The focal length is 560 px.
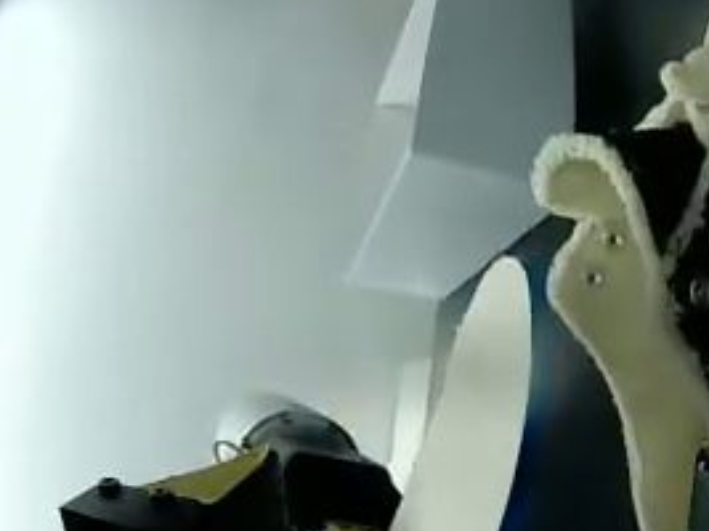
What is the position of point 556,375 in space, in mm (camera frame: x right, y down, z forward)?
(152, 86, 406)

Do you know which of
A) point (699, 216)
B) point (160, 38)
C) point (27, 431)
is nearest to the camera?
point (699, 216)

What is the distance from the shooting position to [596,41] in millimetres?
427

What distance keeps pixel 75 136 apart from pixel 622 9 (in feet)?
5.580

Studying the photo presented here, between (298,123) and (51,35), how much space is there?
1.029 metres

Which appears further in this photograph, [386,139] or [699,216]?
[386,139]

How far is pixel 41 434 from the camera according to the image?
1480mm

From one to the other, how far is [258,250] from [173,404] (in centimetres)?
51.3

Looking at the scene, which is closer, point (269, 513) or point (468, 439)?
point (269, 513)

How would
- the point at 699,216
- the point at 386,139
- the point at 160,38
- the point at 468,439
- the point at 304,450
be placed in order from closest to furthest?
the point at 699,216 < the point at 468,439 < the point at 304,450 < the point at 386,139 < the point at 160,38

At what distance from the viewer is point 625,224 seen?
0.205m

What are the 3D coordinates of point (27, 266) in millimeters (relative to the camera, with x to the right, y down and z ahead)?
(-1049, 4, 1561)

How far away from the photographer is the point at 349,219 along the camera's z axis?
1670 millimetres

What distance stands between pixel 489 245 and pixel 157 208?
1.305m

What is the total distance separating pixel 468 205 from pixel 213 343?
4.103 ft

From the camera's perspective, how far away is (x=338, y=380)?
1603 mm

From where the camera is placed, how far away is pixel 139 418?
1.529 meters

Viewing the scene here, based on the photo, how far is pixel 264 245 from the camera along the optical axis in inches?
64.42

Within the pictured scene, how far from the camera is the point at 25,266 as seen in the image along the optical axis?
156.0 centimetres

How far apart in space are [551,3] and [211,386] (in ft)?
4.515

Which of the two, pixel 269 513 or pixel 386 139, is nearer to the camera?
pixel 269 513

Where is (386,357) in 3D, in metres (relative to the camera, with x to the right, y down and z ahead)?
(0.089, 0.265, 1.622)

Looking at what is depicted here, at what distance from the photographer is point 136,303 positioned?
1.578m
